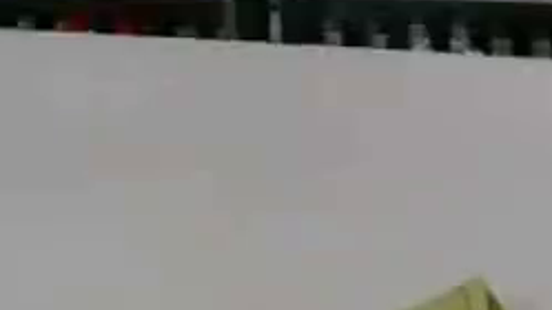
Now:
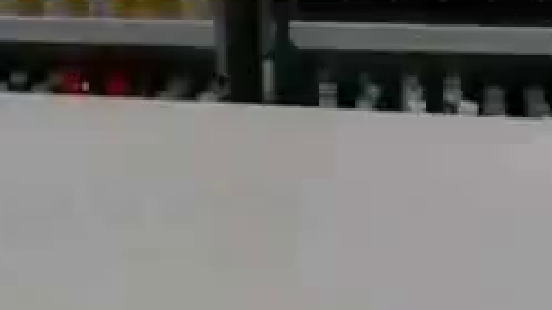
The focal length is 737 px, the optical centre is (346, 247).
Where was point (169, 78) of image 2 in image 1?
[177, 29]
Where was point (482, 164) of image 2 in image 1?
[488, 105]
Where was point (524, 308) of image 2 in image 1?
[527, 238]
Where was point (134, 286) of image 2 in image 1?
[152, 214]
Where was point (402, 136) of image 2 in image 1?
[407, 80]
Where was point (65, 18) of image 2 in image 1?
out of view
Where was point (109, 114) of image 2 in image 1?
[121, 53]
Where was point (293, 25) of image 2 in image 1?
out of view
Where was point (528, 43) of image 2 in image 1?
out of view
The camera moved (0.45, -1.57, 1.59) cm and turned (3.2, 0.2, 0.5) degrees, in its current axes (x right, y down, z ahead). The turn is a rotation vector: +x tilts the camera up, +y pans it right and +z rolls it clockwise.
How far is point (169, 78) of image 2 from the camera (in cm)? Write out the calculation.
In image 1: (177, 29)
Lens distortion: small
With the camera's turn undone = (177, 29) rotated by (-3.2, -0.2, -0.5) degrees = (175, 74)
Parallax in x = 175 - 169 = 6 px, too small to triangulate
Depth by eye ≈ 130.5 cm
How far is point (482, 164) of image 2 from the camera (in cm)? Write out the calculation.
In image 1: (488, 105)
Lens distortion: small
With the camera's turn undone = (488, 105) rotated by (-3.2, -0.2, -0.5) degrees = (483, 146)
Parallax in y = 146 - 164 = -18 px
Pixels from centre = 146 - 247 = -101 px
Depth = (focal length * move down - pixels from centre * move ahead) / parallax = (737 * (-1.57) - (-101) * 1.59) / (-18) = (-1157.09 - (-160.59)) / (-18) = -996.5 / (-18) = 55.4 cm
